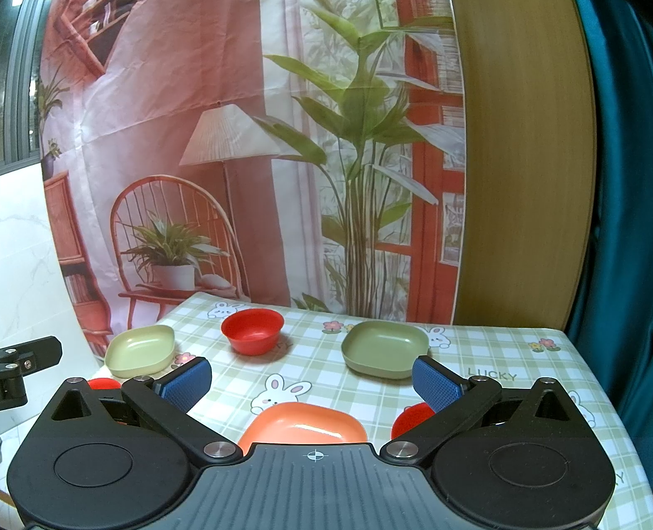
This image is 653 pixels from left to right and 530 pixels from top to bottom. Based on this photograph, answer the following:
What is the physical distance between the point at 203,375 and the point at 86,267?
3.310 ft

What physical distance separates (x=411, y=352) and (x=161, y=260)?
685 millimetres

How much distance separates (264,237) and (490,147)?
541mm

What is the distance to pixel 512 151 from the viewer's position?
0.536m

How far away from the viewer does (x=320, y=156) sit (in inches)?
23.75

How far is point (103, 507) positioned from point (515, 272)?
0.737m

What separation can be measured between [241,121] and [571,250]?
76.9 centimetres

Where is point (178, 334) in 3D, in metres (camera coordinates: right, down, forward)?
(-0.317, 0.146, 0.603)

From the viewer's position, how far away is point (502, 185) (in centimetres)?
56.2

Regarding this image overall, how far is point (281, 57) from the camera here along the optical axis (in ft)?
1.727

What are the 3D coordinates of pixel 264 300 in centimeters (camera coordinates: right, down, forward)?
(-16.2, 9.2, 79.7)

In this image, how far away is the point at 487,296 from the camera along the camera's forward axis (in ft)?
2.096

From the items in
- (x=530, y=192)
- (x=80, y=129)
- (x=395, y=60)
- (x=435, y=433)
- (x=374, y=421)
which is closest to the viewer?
(x=435, y=433)

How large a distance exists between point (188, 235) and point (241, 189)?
0.661 ft

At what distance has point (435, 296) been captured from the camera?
0.656 metres

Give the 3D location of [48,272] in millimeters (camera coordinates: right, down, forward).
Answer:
(-1085, 4, 853)

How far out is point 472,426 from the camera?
2.57 inches

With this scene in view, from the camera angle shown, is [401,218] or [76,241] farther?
[76,241]

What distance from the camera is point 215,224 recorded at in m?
0.711

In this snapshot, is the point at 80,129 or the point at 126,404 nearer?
the point at 126,404

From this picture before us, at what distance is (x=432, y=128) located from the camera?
1.765ft

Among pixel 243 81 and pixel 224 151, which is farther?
pixel 224 151

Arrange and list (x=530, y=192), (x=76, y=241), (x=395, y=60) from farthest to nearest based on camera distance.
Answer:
(x=76, y=241) → (x=530, y=192) → (x=395, y=60)
